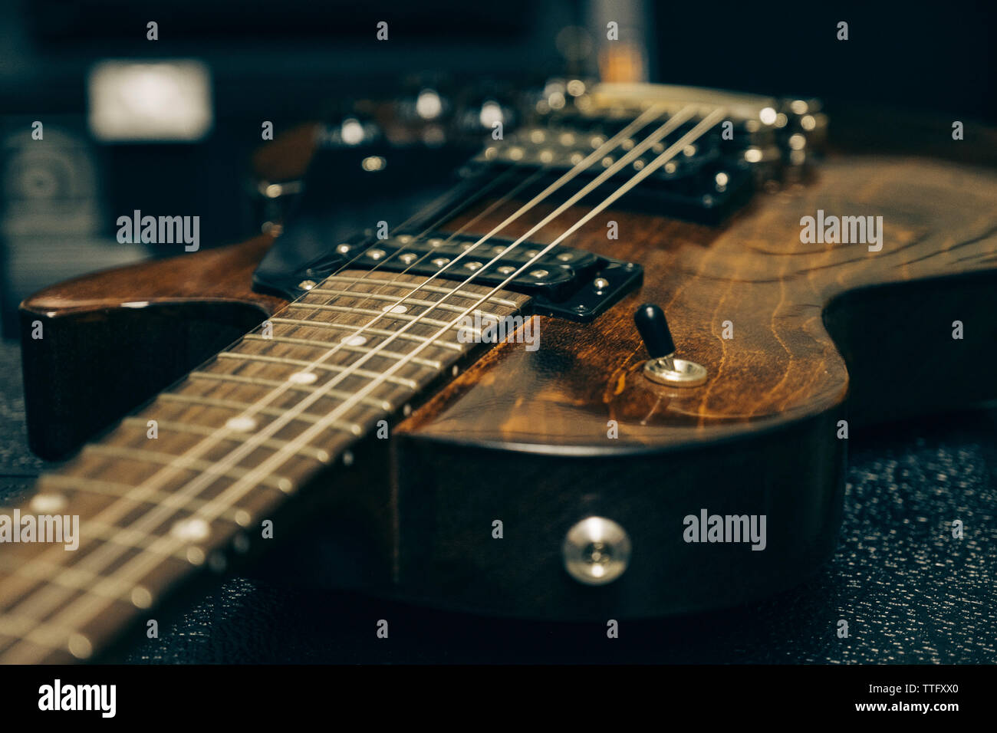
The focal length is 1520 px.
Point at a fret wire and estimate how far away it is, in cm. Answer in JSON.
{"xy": [126, 488], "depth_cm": 31.0}
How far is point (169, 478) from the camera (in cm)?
31.3
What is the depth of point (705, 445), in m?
0.332
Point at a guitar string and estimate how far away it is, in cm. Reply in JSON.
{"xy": [361, 393], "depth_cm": 34.1}
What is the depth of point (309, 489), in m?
0.316
